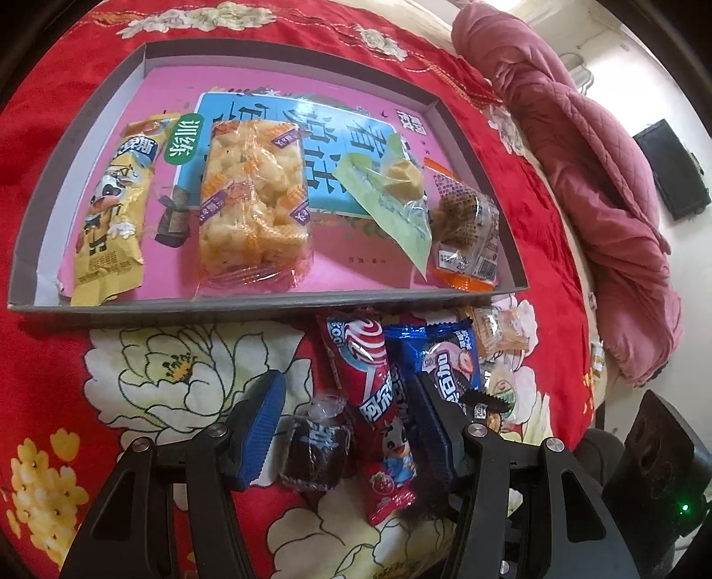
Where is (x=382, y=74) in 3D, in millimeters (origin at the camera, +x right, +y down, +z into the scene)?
(32, -223, 194)

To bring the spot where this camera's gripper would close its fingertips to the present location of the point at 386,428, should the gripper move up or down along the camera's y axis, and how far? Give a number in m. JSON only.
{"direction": "down", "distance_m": 0.018}

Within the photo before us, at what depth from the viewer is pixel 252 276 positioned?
10.6cm

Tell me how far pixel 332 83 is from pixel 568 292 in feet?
1.328

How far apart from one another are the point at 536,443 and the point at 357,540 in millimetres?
171

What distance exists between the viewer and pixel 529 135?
495mm

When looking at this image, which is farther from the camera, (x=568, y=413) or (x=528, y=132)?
(x=528, y=132)

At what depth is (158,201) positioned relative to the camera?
10.7 cm

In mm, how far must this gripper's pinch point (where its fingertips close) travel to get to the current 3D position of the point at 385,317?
36

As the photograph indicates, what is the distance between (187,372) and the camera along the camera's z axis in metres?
0.098

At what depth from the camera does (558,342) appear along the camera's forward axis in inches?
9.97

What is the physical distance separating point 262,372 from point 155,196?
10.5 cm

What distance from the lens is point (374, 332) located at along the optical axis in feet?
0.407

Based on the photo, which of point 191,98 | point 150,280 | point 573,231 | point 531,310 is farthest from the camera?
point 573,231

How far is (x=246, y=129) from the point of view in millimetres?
107

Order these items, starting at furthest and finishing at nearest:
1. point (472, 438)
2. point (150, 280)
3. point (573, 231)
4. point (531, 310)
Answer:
point (573, 231)
point (531, 310)
point (150, 280)
point (472, 438)

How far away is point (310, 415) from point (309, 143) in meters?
0.164

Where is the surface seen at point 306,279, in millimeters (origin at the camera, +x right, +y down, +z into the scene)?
(-21, -12, 133)

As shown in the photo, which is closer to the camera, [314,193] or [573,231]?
[314,193]

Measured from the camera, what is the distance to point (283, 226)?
0.102m

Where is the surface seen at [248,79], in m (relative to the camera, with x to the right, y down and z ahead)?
(-0.082, -0.183, 0.156)

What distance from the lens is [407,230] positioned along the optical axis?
14.2 cm

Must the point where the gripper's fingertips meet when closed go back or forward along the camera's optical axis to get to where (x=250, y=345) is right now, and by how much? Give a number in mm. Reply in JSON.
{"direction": "back", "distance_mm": 19}

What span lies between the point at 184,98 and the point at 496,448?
0.848ft

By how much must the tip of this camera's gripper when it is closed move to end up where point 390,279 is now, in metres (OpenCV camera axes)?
(0.023, -0.050, 0.025)

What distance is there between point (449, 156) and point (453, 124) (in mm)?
39

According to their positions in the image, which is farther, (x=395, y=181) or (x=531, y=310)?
(x=531, y=310)
